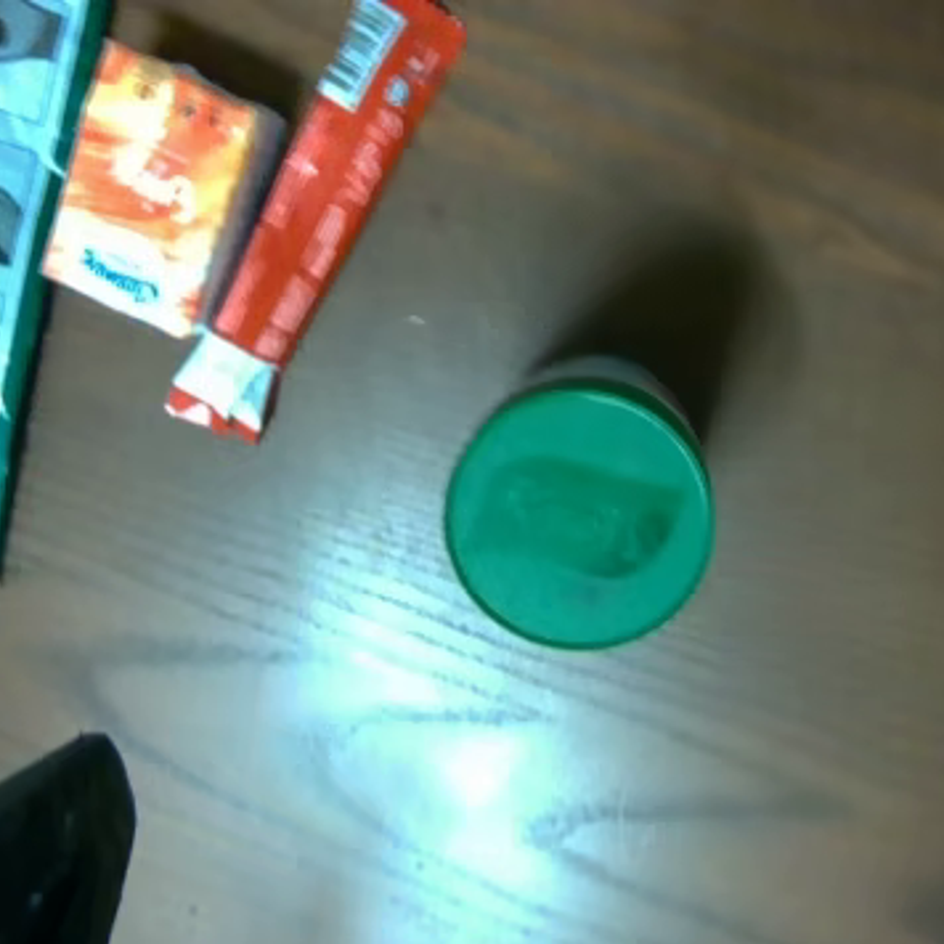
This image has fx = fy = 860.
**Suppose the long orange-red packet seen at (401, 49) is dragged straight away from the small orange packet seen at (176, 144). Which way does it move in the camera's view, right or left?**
right

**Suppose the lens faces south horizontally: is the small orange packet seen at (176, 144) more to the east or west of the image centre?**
east

